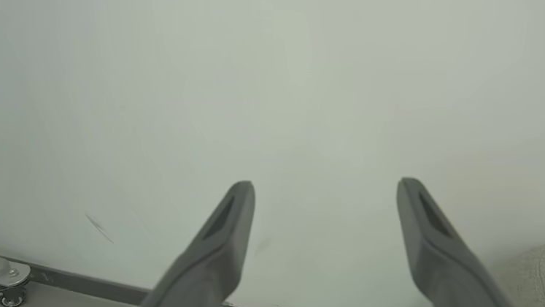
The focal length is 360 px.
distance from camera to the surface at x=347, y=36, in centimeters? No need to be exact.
33 cm

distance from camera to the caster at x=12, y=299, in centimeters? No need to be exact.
64 cm

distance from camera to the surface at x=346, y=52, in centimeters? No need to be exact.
34 cm

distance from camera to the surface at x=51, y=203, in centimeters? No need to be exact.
58 cm

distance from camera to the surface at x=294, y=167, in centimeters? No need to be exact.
42 cm

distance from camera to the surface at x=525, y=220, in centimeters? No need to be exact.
36 cm

